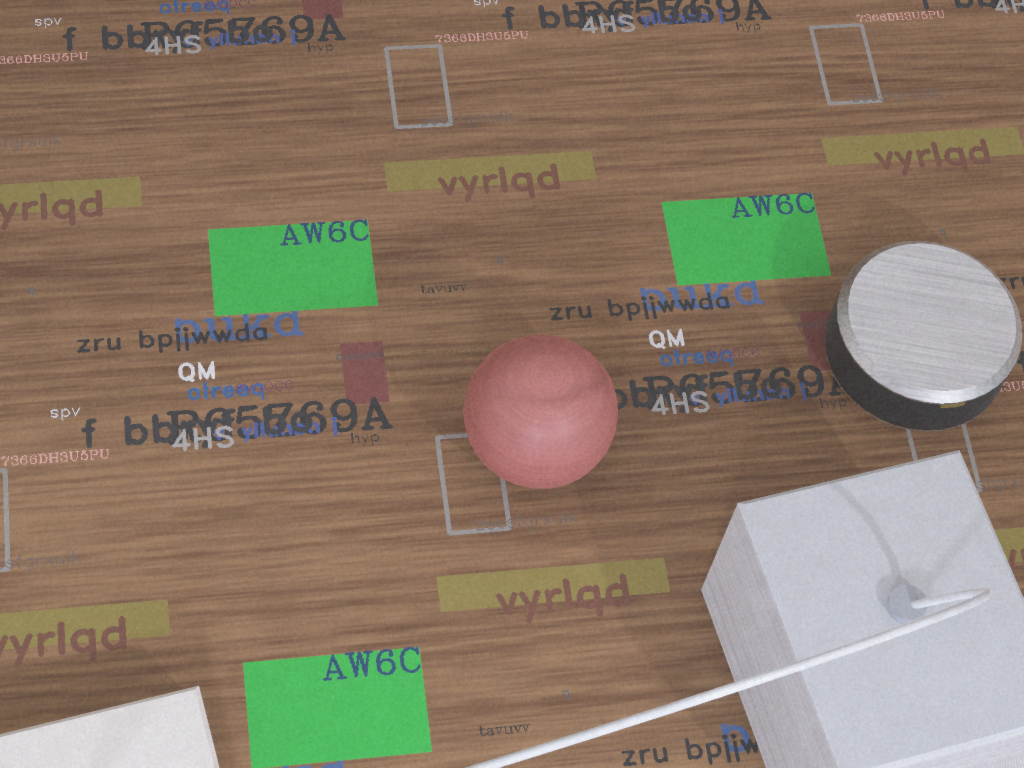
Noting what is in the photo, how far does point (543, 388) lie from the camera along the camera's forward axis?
93.5 centimetres

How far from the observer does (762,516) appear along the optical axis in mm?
889

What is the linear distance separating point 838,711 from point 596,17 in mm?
413

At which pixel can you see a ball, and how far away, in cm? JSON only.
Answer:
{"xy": [540, 411], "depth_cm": 93.4}

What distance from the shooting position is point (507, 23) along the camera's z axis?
1.108m

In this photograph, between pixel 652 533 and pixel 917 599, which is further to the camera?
pixel 652 533

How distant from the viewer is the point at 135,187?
3.419 feet

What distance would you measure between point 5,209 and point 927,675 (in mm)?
468

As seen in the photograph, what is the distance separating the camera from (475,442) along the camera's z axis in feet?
3.133

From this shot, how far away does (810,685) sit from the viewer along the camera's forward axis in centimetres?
85.7

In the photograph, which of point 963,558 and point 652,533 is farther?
point 652,533

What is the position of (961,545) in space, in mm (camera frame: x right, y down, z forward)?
(179, 64, 891)

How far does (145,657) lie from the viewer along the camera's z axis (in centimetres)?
93.2

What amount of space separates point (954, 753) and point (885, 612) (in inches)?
2.37

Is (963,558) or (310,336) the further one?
(310,336)

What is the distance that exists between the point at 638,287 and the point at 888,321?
0.117 meters

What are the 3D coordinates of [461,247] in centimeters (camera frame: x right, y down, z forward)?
(-2.4, -6.4, 104.3)

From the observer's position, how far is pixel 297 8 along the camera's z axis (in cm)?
110.1
